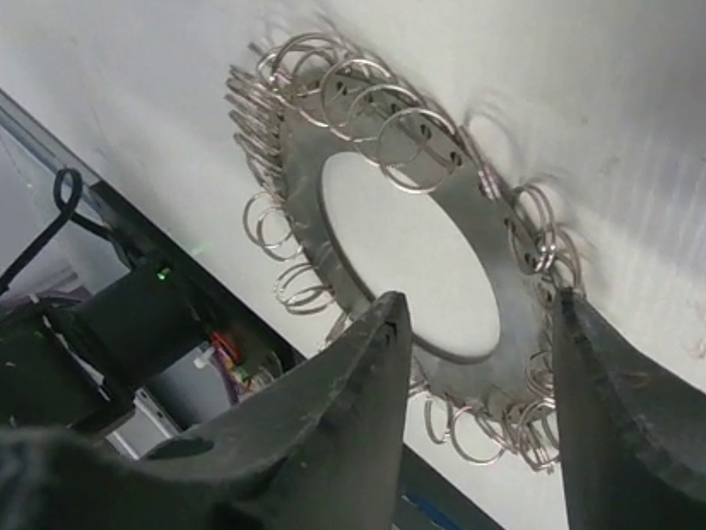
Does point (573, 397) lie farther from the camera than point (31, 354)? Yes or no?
No
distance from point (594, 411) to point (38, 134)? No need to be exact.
Best guess: 0.59 meters.
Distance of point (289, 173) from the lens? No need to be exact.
I'd say 0.29 meters.
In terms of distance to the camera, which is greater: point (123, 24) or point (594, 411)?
Point (123, 24) is further.
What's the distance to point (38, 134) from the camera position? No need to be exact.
Maybe 0.60 meters.
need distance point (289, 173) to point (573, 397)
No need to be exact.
It's about 0.20 meters.
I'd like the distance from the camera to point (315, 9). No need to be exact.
About 0.21 meters from the camera.
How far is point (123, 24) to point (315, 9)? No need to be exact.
The distance is about 0.15 meters.
